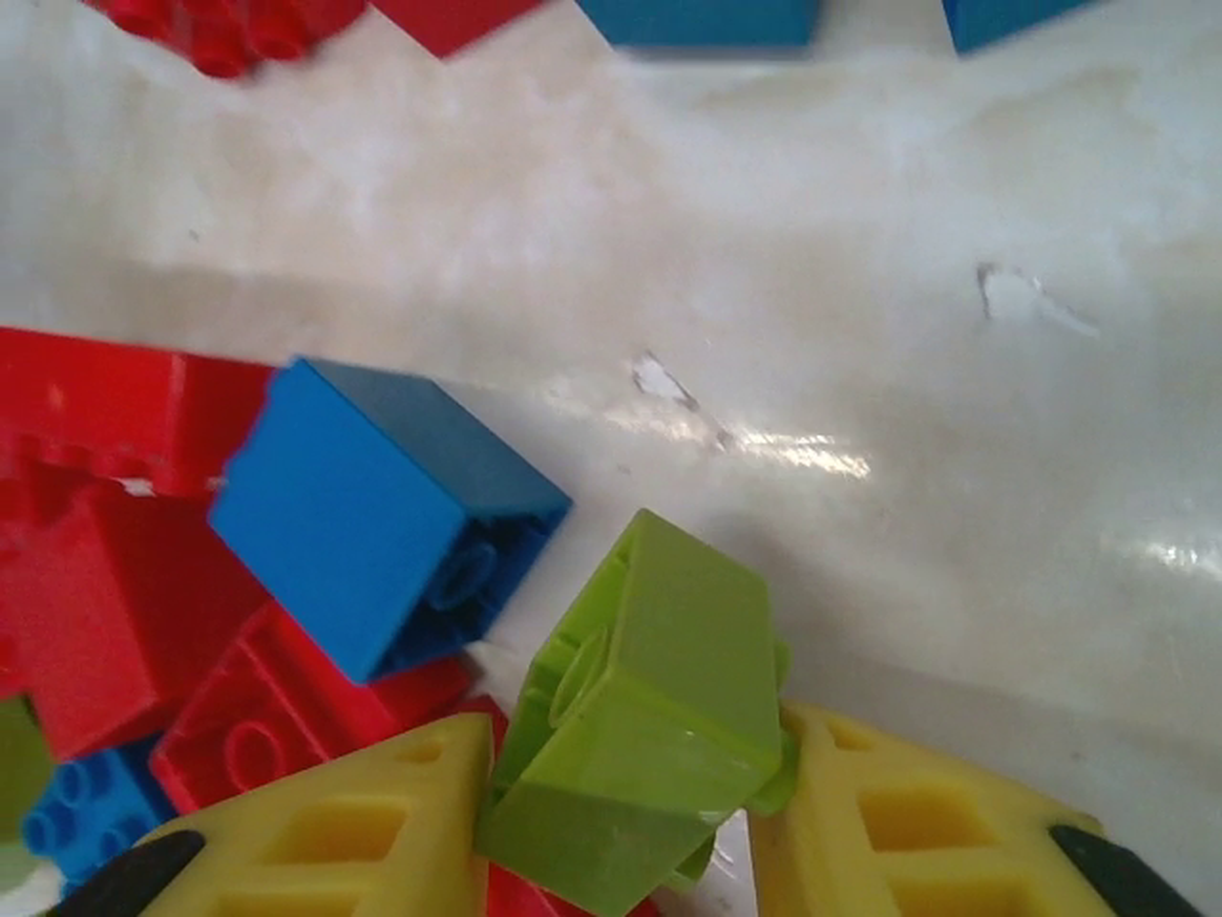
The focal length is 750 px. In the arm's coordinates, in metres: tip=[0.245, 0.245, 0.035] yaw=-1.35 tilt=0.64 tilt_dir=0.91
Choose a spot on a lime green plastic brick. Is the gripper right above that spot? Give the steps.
Lime green plastic brick: at (640, 734)
Where the gripper would land: (616, 750)
Gap right in the picture ≈ 0.009 m
Gap up in the picture ≈ 0.008 m
Picture right, in the arm's axes = (cos(yaw), sin(yaw)) = (cos(-1.35), sin(-1.35)) = (0.219, -0.976)
Picture up, in the arm's axes = (-sin(yaw), cos(yaw)) = (0.976, 0.219)
Move = gap right × picture right + gap up × picture up = 0.009 × (0.219, -0.976) + 0.008 × (0.976, 0.219) = (0.010, -0.007) m
New position = tip + move = (0.245, 0.245) + (0.010, -0.007) = (0.255, 0.238) m
Distance to move = √(0.010² + (-0.007)²) = 0.012 m
Lined up (within 0.02 m)? 0.012 < 0.02, so yes
